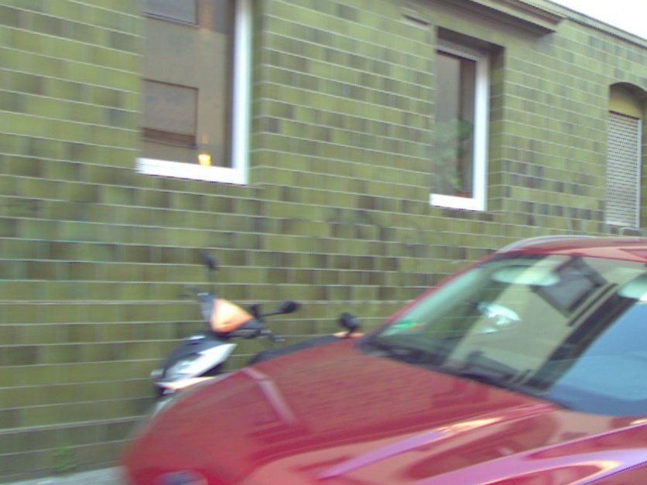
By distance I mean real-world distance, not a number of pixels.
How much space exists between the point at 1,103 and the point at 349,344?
2.83 m

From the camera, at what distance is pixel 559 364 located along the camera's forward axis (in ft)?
13.1

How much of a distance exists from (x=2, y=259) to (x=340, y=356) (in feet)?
8.82

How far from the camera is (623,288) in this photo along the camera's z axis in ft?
10.3

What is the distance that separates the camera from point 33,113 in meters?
4.99

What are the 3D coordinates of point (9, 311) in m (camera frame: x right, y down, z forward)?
(-1.89, 0.41, 4.85)

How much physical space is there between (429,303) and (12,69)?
302cm

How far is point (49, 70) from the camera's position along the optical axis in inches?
199

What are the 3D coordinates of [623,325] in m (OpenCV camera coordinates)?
(1.43, 0.38, 3.52)

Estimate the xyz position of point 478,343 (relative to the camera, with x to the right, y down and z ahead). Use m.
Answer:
(0.63, 0.39, 3.01)

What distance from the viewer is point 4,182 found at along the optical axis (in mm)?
4875

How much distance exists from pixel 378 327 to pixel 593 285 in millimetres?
992

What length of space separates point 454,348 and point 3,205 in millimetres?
3142

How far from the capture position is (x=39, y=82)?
5.00 m

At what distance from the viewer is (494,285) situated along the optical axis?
3417mm

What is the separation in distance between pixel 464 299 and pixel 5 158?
9.73 ft

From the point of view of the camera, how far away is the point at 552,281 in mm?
3159

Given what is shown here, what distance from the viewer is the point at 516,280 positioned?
3316 mm
